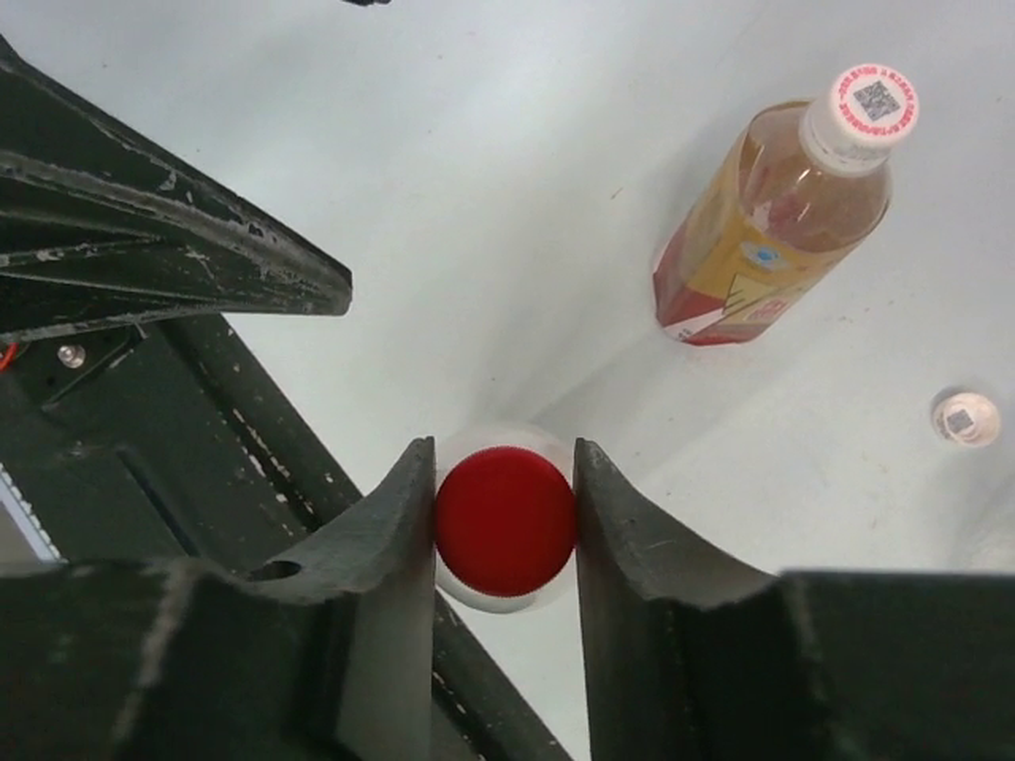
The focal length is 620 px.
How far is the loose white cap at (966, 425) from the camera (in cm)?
35.4
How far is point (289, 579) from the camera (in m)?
0.071
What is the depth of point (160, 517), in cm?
35.2
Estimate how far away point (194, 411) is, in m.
0.365
